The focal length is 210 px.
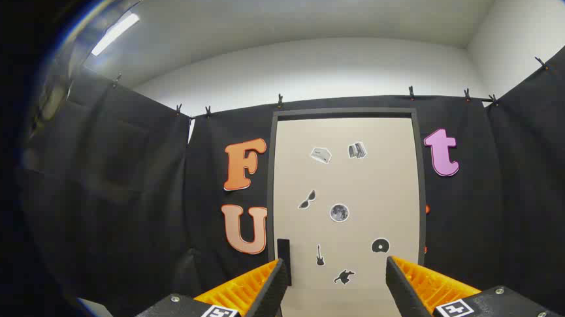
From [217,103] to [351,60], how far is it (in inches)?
44.95

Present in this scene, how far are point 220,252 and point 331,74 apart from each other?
5.023 feet

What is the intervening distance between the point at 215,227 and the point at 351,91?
131.1 cm

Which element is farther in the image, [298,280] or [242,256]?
[242,256]

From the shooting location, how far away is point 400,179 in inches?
16.24

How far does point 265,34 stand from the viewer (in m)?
1.708

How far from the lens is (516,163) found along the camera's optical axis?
544mm

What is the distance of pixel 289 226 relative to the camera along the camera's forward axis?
1.514 ft

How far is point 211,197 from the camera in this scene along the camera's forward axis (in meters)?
1.176

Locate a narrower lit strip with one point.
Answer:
(115,33)

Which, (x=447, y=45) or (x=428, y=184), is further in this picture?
(x=447, y=45)

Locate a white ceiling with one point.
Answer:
(326, 0)

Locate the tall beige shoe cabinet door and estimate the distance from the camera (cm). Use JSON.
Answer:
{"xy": [347, 232], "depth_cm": 41.8}

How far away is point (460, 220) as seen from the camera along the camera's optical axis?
0.710 metres

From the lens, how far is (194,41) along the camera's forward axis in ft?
5.939

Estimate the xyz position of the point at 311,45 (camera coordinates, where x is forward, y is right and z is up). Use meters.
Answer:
(1.636, 0.187, 1.143)

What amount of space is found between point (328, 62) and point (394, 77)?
53.1cm

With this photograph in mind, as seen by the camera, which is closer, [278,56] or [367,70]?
[367,70]

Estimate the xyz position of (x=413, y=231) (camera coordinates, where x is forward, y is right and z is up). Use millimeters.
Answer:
(370, 273, -180)

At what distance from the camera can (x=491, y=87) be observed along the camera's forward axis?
3.162 feet

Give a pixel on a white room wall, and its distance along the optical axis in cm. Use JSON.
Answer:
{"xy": [314, 69], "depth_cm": 151.5}
